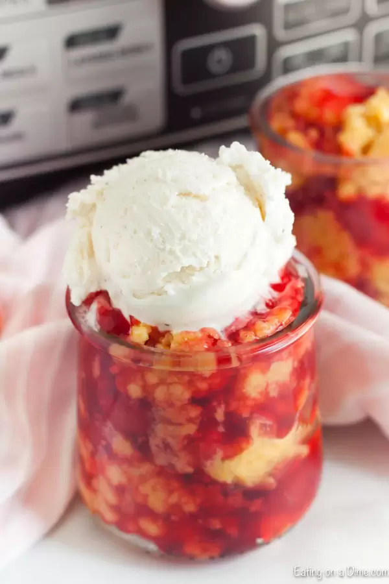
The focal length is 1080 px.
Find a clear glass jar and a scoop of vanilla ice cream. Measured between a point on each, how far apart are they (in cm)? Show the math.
Clear glass jar: pixel (201, 437), depth ~ 31.0 cm
Scoop of vanilla ice cream: pixel (183, 237), depth ~ 29.9 cm
Gap in the image plane ~ 5.7 cm
Depth gap = 31.0 - 29.9 = 1.1 cm
Distance = sqrt(gap in the image plane**2 + depth gap**2) = sqrt(5.7**2 + 1.1**2) = 5.8 cm
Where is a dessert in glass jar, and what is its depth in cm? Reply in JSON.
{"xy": [194, 353], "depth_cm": 29.9}
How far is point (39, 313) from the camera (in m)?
0.381
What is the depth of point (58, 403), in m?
0.367
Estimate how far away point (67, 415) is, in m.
0.367
